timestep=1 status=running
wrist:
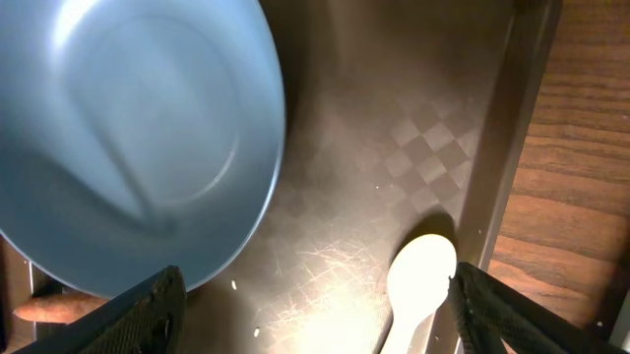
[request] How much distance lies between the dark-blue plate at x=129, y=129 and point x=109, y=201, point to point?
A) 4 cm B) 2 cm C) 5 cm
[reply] C)
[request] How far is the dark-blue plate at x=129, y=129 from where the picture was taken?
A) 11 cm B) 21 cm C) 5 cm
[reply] B)
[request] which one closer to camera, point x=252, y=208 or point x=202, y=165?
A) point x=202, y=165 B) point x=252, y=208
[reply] B)
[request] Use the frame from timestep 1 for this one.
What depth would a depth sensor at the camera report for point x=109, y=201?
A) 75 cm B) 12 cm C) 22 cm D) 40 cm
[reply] C)
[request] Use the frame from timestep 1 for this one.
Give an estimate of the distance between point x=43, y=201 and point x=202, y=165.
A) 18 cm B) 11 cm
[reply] B)
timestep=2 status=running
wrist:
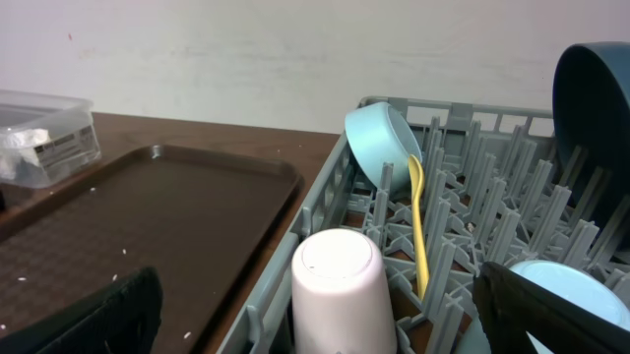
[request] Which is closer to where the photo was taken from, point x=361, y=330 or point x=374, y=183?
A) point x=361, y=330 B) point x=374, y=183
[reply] A)
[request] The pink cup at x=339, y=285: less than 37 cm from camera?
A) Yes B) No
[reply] A)
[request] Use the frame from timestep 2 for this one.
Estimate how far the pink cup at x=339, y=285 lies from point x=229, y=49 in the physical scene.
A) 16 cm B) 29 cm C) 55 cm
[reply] C)
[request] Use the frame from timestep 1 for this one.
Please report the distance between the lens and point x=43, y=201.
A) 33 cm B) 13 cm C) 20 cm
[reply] C)
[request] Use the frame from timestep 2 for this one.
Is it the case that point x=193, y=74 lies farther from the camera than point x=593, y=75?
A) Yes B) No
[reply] A)
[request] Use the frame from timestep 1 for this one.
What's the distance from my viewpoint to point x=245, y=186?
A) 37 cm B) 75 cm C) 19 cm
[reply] C)
